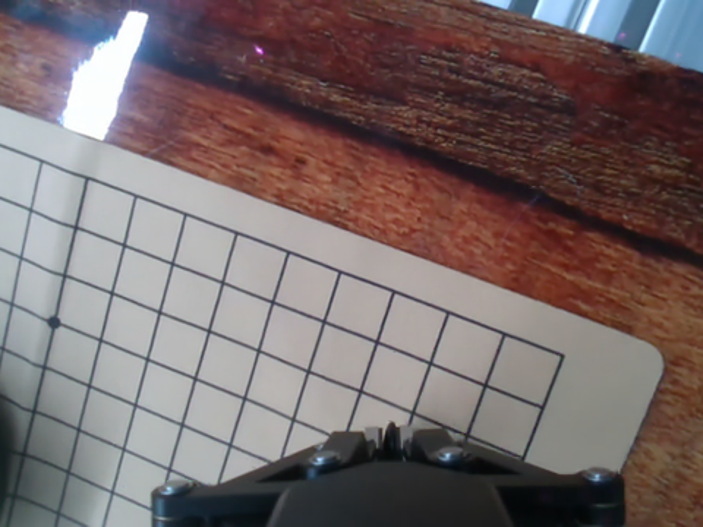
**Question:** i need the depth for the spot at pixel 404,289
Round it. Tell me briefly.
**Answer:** Somewhere near 27cm.

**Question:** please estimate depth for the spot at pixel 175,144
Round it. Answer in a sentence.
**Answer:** It's roughly 28cm from the lens.

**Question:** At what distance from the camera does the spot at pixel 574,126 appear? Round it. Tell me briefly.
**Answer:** Estimated at 24cm.

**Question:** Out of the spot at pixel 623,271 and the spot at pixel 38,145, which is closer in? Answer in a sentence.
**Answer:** It looks like the spot at pixel 623,271 is nearer.

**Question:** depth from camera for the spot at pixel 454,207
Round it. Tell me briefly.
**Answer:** Approximately 26cm.

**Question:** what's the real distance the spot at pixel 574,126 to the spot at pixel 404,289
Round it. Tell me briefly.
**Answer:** Just about 9cm.

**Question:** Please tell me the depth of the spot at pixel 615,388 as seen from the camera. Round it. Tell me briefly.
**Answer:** Close to 25cm.

